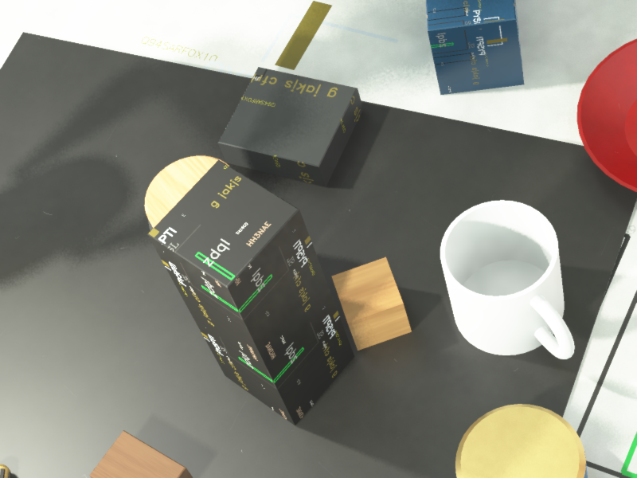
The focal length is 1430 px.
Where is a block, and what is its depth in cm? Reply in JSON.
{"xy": [372, 303], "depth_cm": 101.1}
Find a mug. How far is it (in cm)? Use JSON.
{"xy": [506, 266], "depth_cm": 105.0}
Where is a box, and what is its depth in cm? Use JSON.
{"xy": [255, 289], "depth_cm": 88.3}
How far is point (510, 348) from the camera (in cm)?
100.7
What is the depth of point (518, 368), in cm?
100.8
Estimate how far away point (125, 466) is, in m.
1.00
